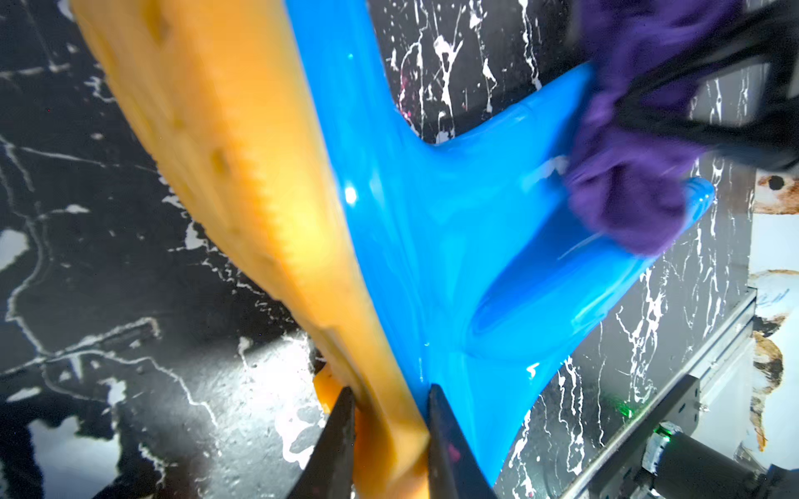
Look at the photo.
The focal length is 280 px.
How far should I advance the hand so its fingertips are level with the purple cloth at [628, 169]?
8.5 cm.
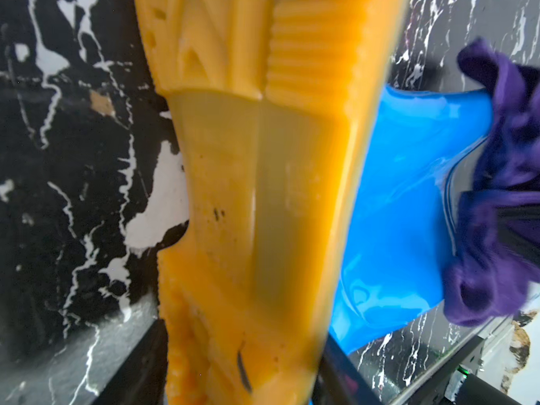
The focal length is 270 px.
How far should I advance the hand so its fingertips are level with the purple cloth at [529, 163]?
9.2 cm.
